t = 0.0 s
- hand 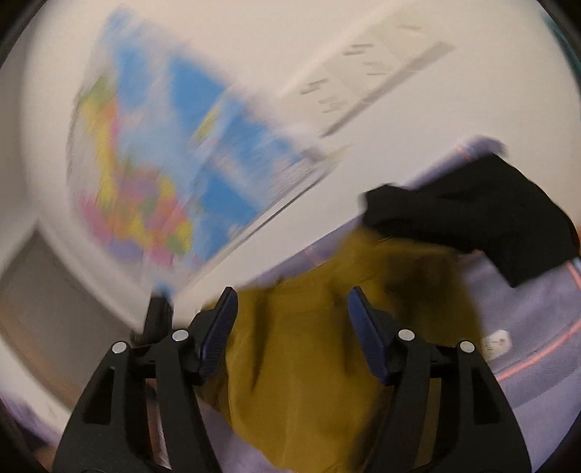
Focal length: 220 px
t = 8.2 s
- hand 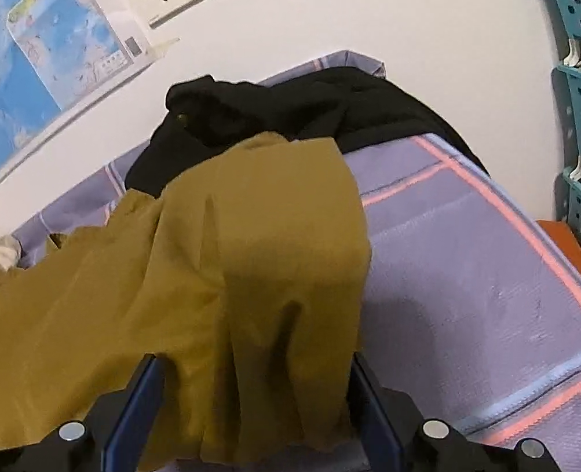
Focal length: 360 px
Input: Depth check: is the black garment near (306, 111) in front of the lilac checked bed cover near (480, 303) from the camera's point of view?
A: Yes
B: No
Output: B
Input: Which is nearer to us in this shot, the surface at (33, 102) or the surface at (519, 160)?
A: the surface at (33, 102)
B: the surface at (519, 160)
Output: A
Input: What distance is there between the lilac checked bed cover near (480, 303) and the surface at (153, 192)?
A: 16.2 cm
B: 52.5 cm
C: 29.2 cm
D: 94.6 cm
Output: C
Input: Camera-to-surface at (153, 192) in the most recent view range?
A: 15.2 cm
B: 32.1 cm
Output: B
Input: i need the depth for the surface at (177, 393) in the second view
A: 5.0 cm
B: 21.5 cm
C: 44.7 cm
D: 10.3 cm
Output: D
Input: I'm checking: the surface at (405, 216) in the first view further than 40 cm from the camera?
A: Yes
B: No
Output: B
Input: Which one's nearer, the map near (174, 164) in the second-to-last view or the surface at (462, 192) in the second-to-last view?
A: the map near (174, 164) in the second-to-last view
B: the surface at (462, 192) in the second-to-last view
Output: B
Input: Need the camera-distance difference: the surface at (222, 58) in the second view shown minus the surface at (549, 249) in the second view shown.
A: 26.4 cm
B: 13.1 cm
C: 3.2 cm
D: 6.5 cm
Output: A
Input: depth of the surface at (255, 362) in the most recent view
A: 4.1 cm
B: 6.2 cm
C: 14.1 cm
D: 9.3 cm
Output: D
